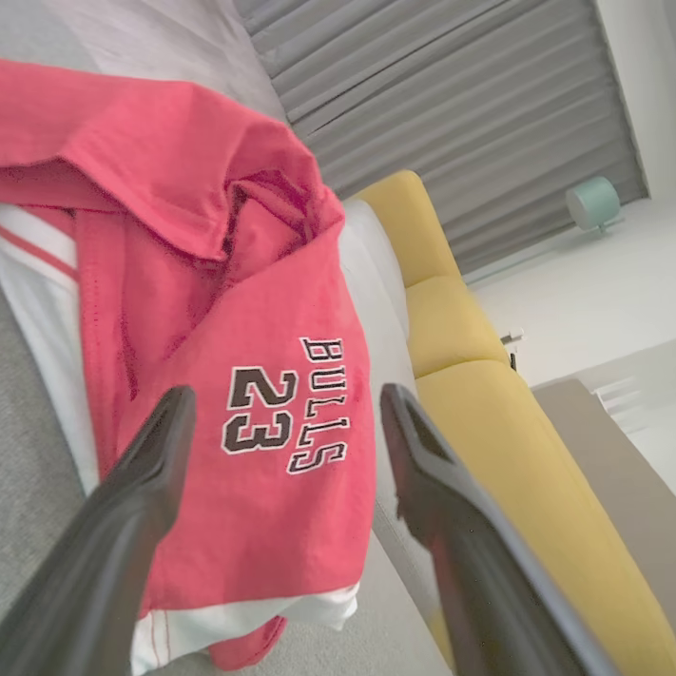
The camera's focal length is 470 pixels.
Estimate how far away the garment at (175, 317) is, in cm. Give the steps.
True size ≈ 23.0 cm
Edge pixels: (52, 68), (328, 624)
Apparent size = √((328 − 52)² + (624 − 68)²) = 621 px
Depth = focal length × true size ÷ apparent size = 470 × 23.0 ÷ 621 = 17.4 cm
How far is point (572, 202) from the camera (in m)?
2.818
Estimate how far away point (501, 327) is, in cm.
247.8
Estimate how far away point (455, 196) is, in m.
3.356
